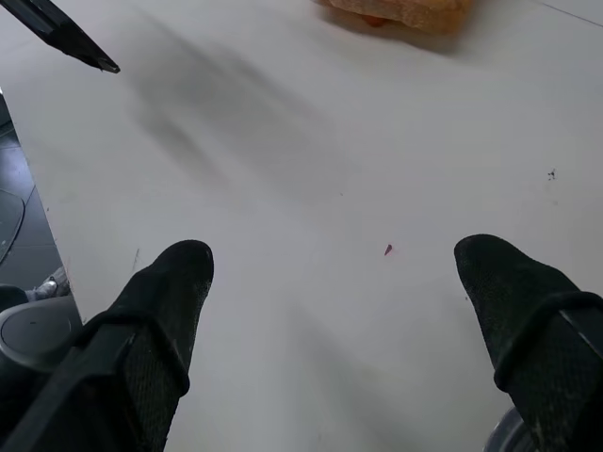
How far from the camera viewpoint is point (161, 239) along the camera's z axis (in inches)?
9.11

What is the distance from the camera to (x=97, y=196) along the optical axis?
26.4 cm

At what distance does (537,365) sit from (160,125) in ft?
0.927

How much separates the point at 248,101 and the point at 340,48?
0.274 feet

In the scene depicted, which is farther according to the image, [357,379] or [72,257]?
[72,257]

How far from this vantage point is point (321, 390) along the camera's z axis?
166 mm

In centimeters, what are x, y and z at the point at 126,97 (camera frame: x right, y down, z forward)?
(-14.4, -10.9, 31.2)

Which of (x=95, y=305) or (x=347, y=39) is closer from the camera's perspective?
(x=95, y=305)

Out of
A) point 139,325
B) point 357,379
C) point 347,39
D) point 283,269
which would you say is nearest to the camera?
point 139,325

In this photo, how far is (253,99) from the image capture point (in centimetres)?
27.8

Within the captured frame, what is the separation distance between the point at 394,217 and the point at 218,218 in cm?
10.5

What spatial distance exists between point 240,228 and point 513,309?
0.543ft

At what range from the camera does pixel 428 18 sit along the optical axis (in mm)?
257

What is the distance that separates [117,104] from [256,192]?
16.8 cm

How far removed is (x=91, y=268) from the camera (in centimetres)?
23.7

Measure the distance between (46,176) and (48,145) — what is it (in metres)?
0.035

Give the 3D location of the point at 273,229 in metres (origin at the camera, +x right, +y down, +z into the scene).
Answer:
(-0.013, 0.002, 0.214)

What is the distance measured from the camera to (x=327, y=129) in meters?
0.247

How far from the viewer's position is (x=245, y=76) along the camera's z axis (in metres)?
0.294

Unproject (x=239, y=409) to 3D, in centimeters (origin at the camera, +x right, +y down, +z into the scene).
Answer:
(-2.6, 8.3, 16.9)

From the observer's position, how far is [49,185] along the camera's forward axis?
0.925ft

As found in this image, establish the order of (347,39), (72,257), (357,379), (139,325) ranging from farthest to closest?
(347,39) > (72,257) > (357,379) > (139,325)
